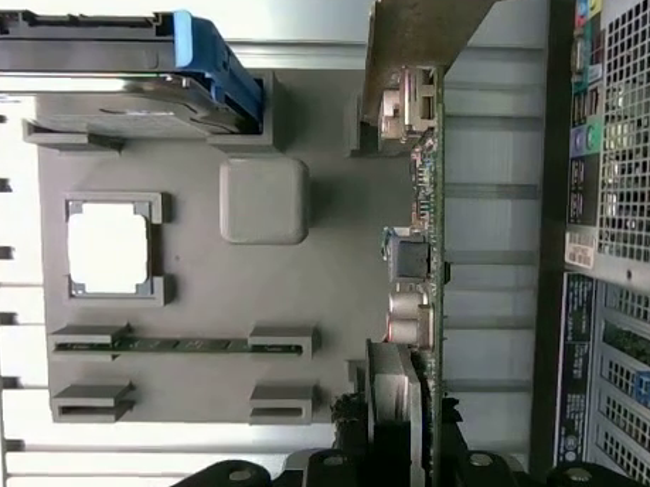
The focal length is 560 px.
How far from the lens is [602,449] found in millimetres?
299

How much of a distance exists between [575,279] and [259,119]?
197 mm

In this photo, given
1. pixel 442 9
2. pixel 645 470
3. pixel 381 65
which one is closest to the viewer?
pixel 442 9

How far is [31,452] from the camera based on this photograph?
354 millimetres

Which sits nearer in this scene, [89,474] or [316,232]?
[316,232]

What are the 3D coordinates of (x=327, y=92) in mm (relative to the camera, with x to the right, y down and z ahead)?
(2, -86, 321)

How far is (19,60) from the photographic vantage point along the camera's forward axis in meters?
0.178

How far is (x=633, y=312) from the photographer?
0.267 meters

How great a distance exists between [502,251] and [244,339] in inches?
6.37

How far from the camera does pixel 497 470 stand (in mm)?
103

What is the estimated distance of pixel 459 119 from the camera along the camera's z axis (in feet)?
1.059

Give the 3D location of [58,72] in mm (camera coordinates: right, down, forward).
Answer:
(-82, -53, 178)

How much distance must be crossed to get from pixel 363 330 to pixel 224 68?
184 mm

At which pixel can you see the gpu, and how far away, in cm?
(429, 266), 13.7 cm

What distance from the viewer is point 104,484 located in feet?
1.156

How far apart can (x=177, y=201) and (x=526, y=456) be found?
26.0 centimetres

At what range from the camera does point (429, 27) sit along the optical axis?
0.112m

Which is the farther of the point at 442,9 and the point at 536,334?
the point at 536,334
